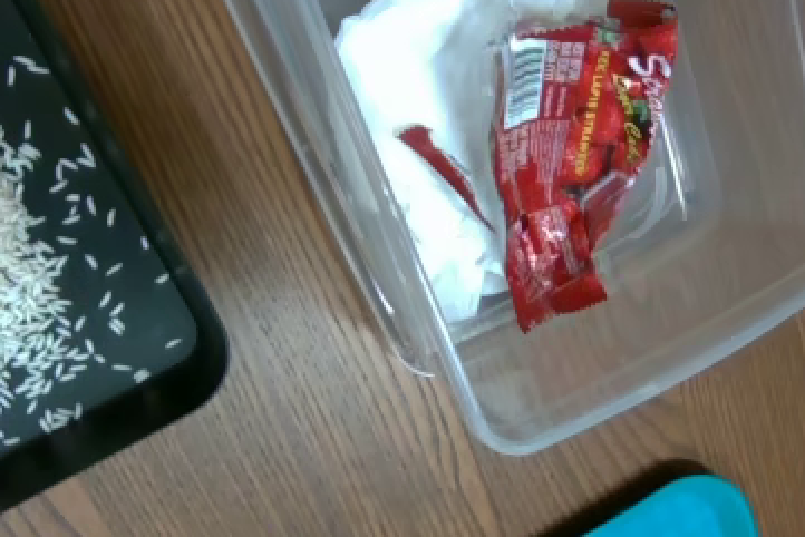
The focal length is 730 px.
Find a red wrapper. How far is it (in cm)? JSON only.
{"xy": [569, 154], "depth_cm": 28.3}
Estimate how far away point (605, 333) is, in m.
0.324
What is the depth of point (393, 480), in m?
0.352
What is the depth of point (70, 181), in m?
0.272
